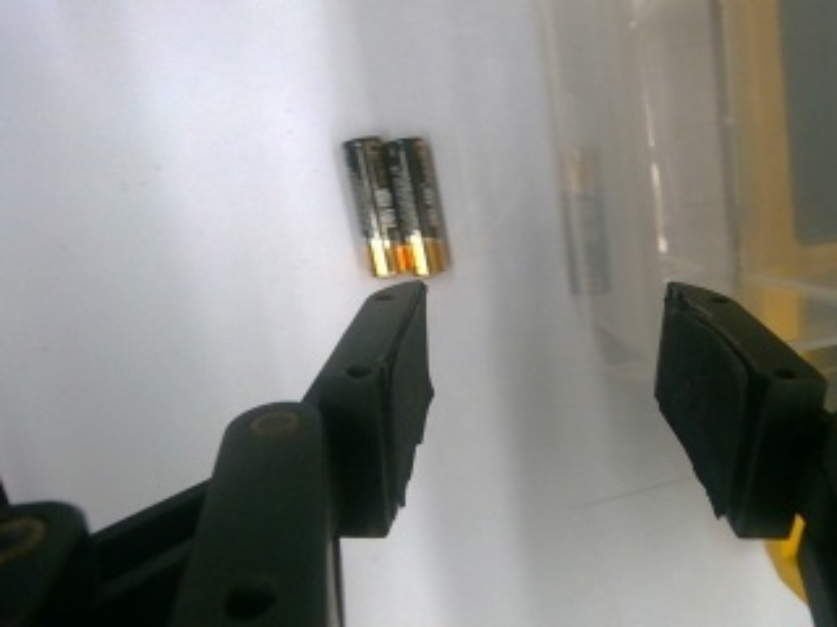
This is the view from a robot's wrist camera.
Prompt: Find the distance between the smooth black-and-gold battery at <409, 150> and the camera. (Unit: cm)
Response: That's 19.8 cm.

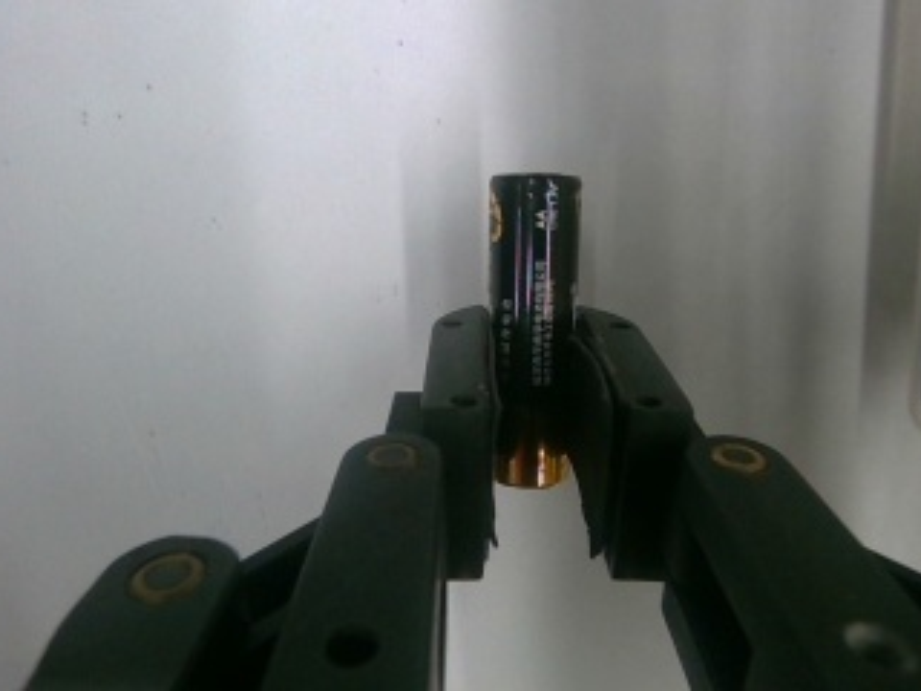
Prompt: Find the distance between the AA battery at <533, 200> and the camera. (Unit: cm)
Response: That's 8.1 cm.

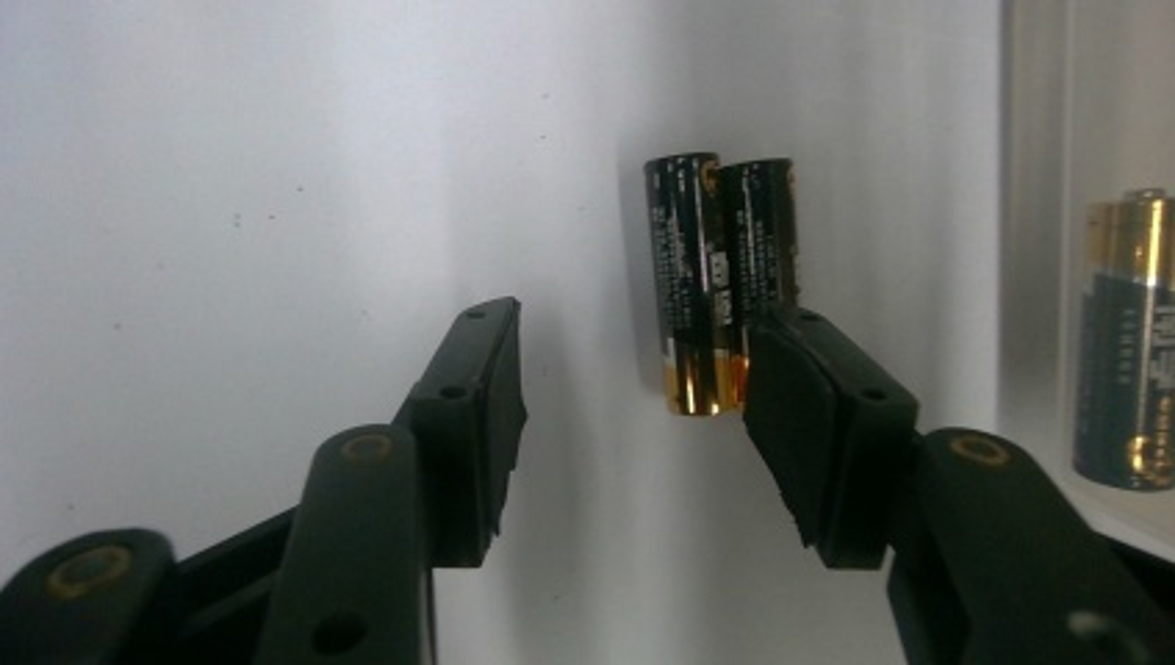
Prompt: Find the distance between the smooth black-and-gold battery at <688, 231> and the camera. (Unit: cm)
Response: That's 10.9 cm.

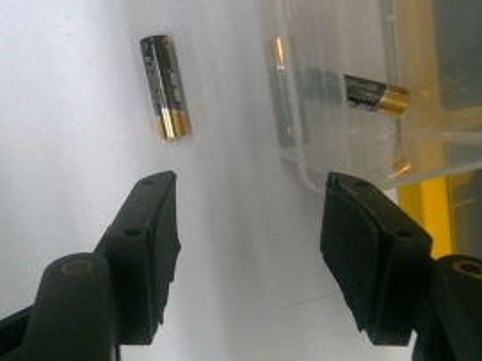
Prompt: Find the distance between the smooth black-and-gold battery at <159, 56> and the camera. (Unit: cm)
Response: That's 18.3 cm.

